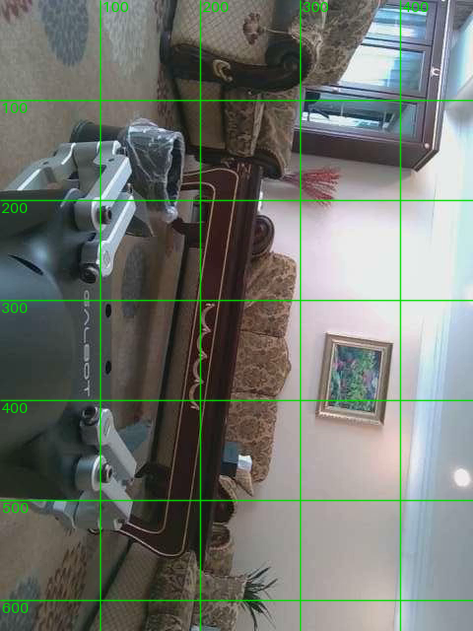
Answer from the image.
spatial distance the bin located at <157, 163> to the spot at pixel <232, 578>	2.4 meters
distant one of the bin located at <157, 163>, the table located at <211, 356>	The table
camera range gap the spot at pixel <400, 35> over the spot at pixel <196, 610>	1.5 meters
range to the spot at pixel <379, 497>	3.6 meters
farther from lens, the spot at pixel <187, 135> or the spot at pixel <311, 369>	The spot at pixel <311, 369>
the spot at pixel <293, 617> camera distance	3.5 meters
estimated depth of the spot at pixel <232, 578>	2.3 meters
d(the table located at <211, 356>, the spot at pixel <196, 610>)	1.6 meters
